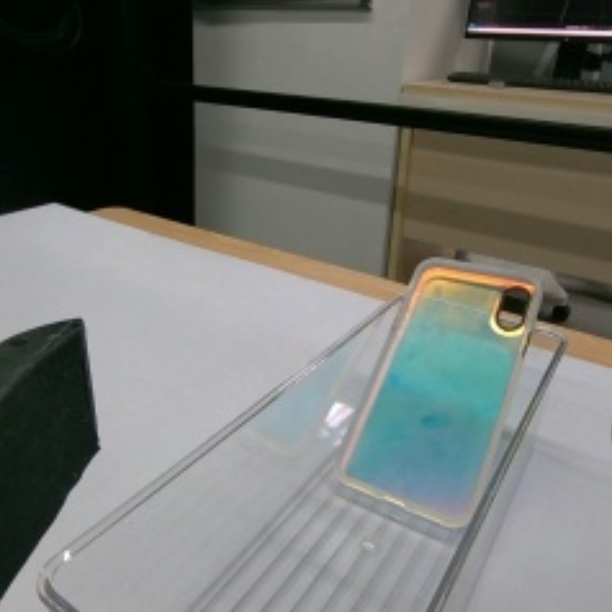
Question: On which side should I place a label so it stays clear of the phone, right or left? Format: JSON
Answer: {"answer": "left"}

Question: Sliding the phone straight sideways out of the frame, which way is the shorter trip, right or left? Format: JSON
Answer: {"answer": "right"}

